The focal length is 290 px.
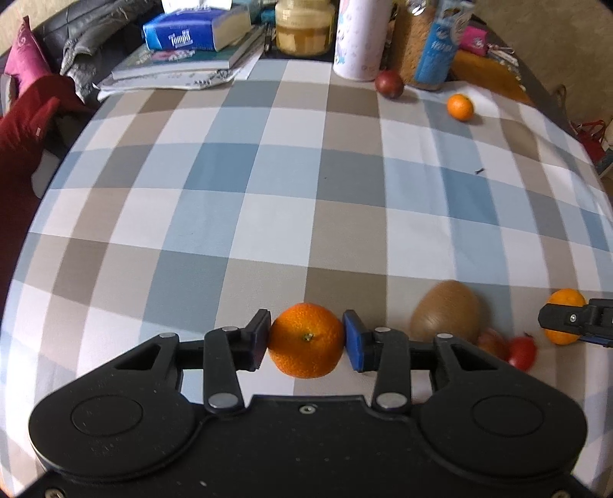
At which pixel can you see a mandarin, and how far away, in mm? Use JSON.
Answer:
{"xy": [305, 339], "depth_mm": 131}

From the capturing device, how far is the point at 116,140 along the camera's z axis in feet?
0.95

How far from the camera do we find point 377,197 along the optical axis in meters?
0.26

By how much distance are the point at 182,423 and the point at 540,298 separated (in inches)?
12.37

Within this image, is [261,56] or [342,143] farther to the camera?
[261,56]

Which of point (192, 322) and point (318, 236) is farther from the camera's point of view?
point (318, 236)

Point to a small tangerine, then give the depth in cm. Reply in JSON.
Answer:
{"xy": [460, 107], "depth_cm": 30.2}

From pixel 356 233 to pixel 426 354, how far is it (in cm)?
15.6

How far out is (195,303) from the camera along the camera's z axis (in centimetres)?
21.1

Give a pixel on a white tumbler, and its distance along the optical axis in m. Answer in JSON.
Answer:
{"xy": [358, 41], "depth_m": 0.288}

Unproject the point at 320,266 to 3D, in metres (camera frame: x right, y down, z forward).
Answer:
(0.010, 0.013, 0.228)

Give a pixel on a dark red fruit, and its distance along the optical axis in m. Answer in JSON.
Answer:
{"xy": [389, 84], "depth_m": 0.306}

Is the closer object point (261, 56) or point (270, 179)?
point (270, 179)

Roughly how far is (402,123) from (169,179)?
0.27 m

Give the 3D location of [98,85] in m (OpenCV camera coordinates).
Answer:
(-0.397, -0.310, 0.361)

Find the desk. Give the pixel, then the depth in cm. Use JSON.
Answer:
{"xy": [267, 214], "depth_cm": 24.7}

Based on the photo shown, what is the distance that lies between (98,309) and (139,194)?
4.83 inches

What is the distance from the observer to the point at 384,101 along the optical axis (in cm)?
32.5

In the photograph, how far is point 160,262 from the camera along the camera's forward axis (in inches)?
8.84

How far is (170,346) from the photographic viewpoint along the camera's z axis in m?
0.09

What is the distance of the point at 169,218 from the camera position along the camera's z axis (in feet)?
0.80

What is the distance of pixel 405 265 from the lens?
230 mm
